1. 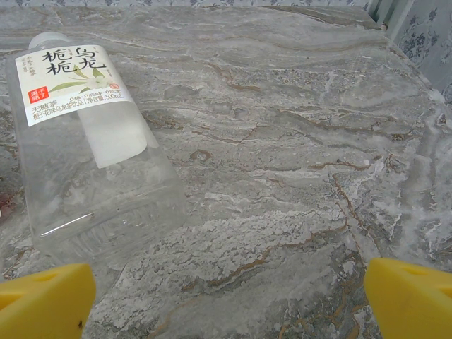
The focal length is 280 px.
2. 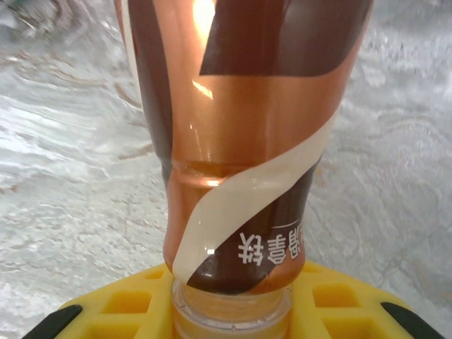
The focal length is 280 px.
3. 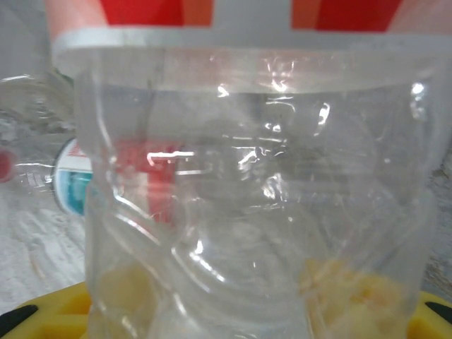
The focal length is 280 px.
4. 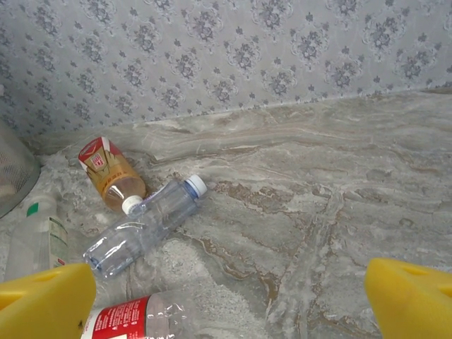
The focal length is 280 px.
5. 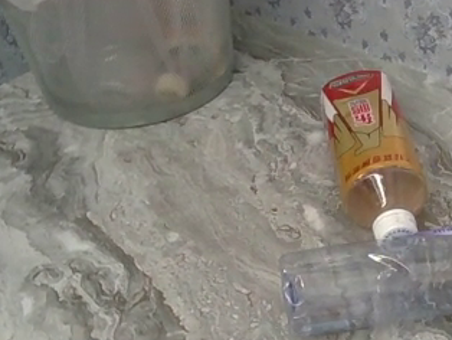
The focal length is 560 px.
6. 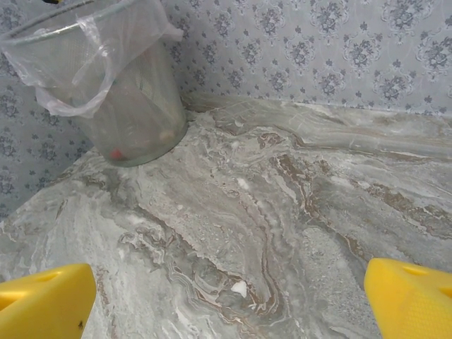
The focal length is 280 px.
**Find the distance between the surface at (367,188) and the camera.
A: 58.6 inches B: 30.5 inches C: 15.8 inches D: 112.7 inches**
C

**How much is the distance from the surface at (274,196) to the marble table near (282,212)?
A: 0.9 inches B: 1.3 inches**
B

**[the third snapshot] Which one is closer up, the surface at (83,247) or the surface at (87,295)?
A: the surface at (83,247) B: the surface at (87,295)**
B

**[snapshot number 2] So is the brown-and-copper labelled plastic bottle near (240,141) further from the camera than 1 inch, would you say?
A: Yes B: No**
A

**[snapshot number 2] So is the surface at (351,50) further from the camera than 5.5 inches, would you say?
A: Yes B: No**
B

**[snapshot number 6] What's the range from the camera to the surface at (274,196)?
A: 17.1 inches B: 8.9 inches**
A

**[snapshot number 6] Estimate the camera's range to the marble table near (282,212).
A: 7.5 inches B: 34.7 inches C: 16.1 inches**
C

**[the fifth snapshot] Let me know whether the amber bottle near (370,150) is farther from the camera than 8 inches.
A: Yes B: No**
A

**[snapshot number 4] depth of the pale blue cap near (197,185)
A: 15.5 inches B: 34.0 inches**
A

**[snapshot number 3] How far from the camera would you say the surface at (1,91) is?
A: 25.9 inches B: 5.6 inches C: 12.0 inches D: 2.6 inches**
C

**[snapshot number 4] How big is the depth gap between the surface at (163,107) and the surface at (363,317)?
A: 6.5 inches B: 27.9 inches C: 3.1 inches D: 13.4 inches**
D

